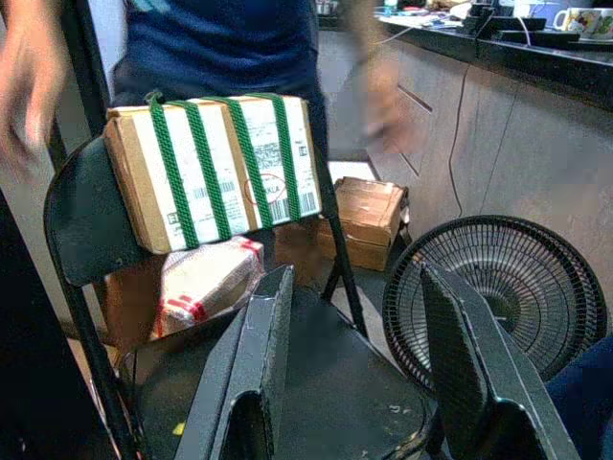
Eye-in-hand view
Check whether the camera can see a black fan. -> yes
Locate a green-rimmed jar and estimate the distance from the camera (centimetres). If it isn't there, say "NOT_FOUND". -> NOT_FOUND
